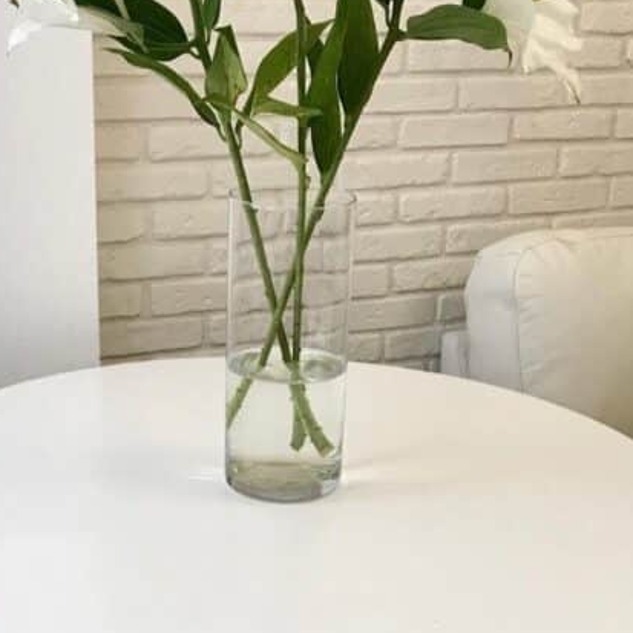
need width of the clear glass vase near 287,345
In cm, please.

11

The clear glass vase near 287,345 length? In cm, please.

29

